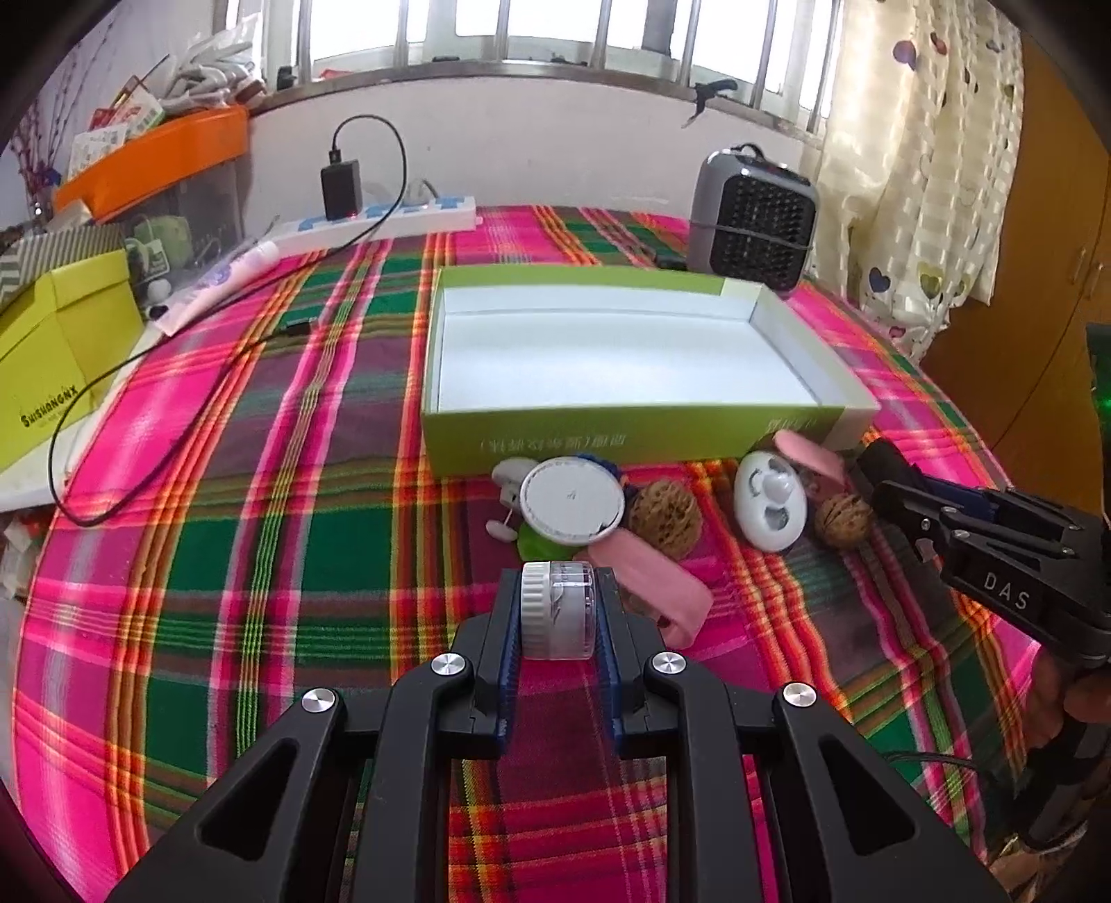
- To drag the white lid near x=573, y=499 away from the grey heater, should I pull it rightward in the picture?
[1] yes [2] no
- [2] no
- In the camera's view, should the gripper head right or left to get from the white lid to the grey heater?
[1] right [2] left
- [1] right
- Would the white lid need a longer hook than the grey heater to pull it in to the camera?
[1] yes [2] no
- [2] no
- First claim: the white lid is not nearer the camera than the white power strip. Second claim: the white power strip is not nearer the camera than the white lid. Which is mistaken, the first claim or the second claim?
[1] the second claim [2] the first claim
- [2] the first claim
